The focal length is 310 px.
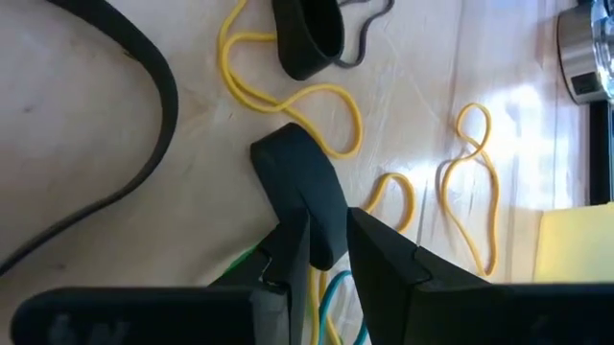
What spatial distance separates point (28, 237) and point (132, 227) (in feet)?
0.078

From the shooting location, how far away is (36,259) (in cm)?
7.9

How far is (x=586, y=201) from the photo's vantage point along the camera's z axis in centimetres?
39.9

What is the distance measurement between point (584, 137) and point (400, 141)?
411mm

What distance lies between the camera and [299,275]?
2.96 inches

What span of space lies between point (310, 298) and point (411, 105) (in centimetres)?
12.2

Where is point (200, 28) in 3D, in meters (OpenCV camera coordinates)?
(-0.037, -0.051, 0.110)

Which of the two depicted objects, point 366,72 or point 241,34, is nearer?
point 241,34

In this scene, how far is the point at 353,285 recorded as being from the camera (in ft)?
0.473

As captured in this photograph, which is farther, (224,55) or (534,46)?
(534,46)

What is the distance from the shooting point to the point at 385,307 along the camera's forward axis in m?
0.072

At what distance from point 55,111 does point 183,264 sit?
0.187 ft

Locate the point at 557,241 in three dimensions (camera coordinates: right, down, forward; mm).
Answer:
(226, 63, 275)

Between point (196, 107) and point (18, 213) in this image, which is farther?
point (196, 107)

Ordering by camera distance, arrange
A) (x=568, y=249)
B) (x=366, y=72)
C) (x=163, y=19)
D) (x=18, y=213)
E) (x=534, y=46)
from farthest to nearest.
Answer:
(x=534, y=46)
(x=568, y=249)
(x=366, y=72)
(x=163, y=19)
(x=18, y=213)

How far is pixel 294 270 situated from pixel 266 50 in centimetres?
9.3

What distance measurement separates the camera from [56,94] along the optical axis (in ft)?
0.277

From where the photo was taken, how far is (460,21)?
231 mm

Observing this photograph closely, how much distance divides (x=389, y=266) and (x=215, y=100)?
81mm

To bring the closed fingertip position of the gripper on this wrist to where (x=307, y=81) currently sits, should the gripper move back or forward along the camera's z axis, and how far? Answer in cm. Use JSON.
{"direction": "forward", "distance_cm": 2.9}

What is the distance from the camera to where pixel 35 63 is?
0.270 feet

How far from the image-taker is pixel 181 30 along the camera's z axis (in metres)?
0.106

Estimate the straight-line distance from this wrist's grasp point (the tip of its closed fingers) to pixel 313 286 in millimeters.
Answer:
35

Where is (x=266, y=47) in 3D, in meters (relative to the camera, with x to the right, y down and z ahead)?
(-0.016, -0.050, 0.126)

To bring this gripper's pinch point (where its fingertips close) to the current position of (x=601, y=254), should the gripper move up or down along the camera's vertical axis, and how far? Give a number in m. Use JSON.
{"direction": "down", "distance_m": 0.048}

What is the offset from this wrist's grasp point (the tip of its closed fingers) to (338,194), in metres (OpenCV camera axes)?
(0.002, -0.010, 0.009)

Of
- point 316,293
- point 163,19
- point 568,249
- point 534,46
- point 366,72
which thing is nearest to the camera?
point 163,19
